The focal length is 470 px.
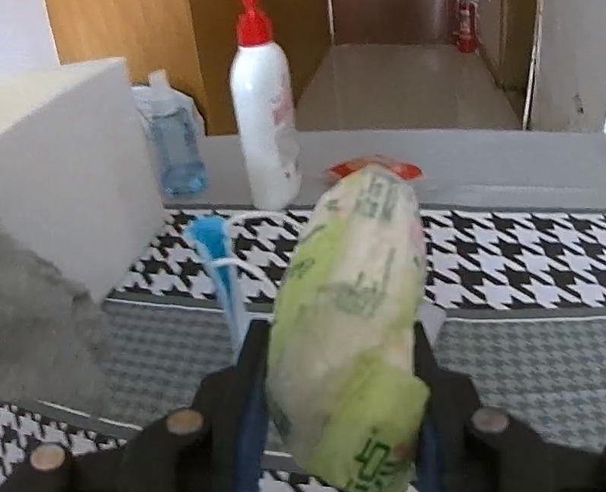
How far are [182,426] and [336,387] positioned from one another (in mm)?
31

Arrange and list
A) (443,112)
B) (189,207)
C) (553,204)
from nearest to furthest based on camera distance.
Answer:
(553,204), (189,207), (443,112)

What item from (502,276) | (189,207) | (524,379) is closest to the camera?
(524,379)

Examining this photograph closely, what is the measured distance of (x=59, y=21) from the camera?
4.510 feet

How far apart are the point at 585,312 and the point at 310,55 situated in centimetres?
297.2

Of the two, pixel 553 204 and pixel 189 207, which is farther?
pixel 189 207

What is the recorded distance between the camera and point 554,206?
0.377m

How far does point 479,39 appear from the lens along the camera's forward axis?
3.058 metres

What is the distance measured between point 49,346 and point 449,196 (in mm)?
346

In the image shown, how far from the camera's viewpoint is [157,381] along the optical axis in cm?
28.3

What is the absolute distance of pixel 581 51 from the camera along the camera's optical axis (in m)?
1.251

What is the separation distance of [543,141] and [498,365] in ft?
1.066

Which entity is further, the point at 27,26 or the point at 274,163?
the point at 27,26

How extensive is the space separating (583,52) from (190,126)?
1400 millimetres

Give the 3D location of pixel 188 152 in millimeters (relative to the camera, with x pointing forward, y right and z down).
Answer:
(446, -114, -91)

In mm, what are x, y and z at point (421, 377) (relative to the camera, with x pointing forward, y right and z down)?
(91, 24, 27)

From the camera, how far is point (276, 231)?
1.309 feet

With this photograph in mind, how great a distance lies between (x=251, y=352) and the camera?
0.105 metres

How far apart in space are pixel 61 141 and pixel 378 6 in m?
3.679

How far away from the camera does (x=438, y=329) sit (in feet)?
0.931

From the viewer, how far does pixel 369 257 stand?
0.107m

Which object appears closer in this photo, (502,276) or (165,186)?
(502,276)

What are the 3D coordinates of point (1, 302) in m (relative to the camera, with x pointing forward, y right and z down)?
(0.153, -0.117, 0.024)
